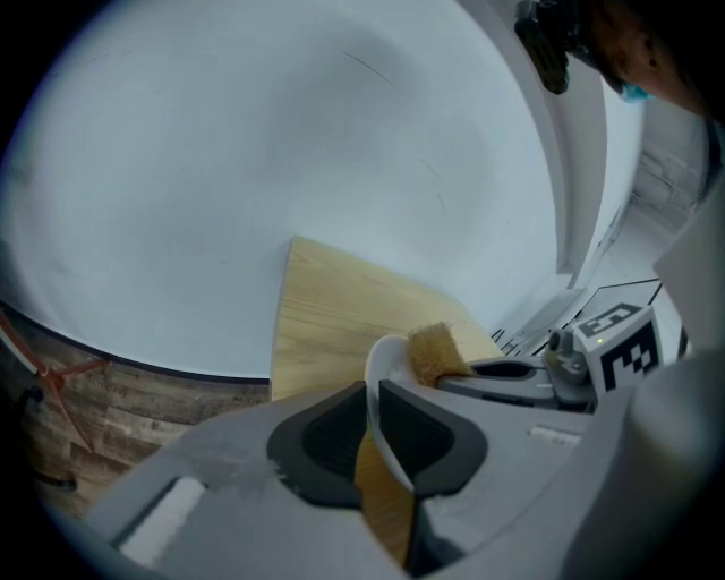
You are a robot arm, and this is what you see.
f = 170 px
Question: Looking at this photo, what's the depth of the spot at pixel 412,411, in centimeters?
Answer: 7.3 centimeters from the camera.

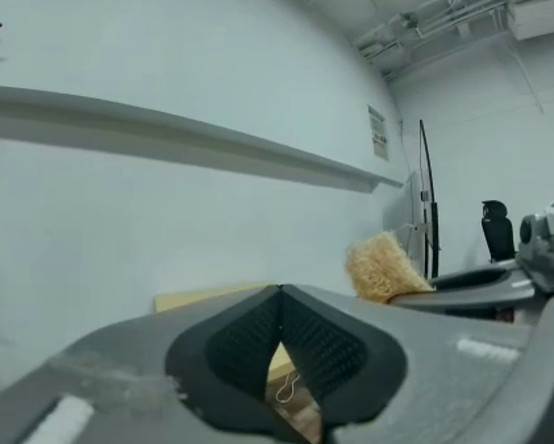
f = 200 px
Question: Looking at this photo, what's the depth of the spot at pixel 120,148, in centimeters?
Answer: 57.3 centimeters from the camera.

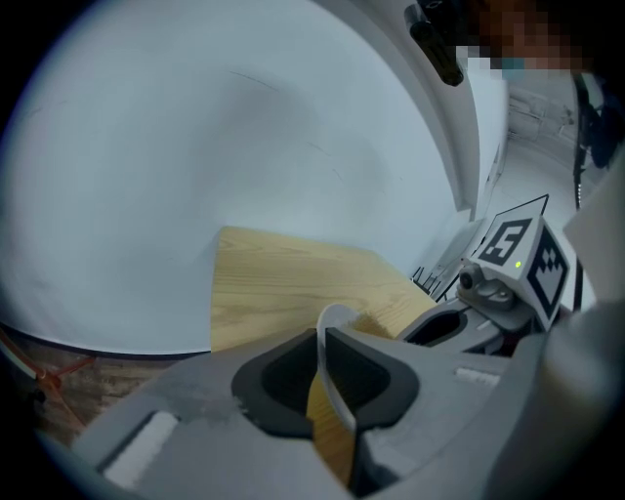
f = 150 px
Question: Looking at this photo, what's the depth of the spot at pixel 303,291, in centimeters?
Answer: 23.5 centimeters from the camera.

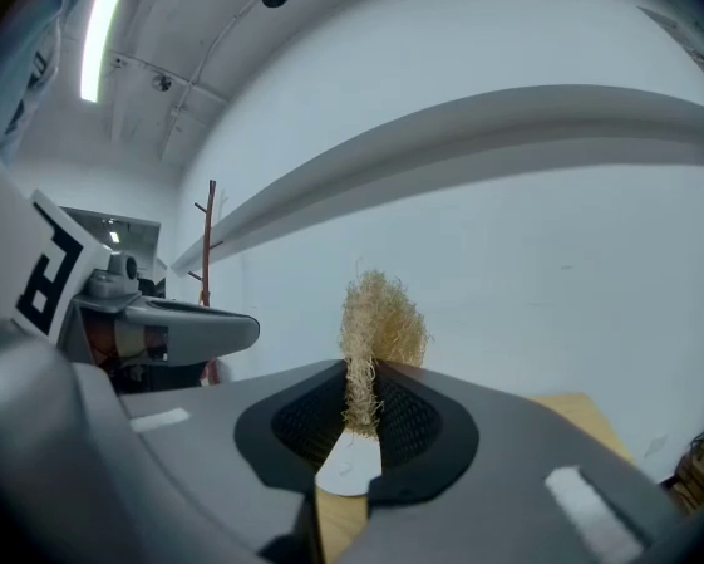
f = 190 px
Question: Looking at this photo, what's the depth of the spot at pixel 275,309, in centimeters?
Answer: 78.0 centimeters from the camera.

